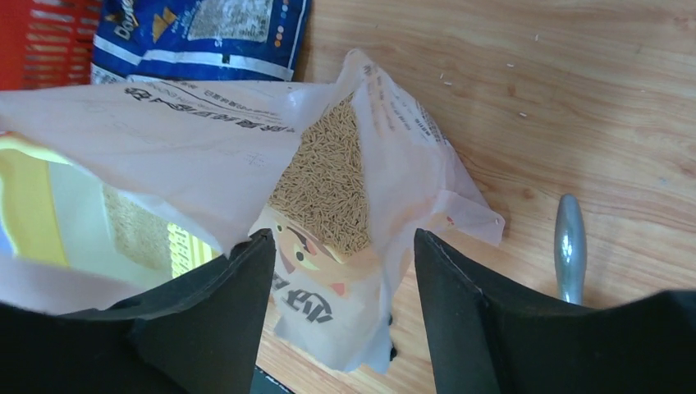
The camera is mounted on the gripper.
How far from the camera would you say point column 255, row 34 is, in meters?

0.33m

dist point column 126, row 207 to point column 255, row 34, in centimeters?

41cm

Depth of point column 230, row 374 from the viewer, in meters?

0.09m

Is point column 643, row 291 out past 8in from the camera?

yep

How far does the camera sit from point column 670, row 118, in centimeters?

23cm

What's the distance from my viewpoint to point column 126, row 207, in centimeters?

57cm

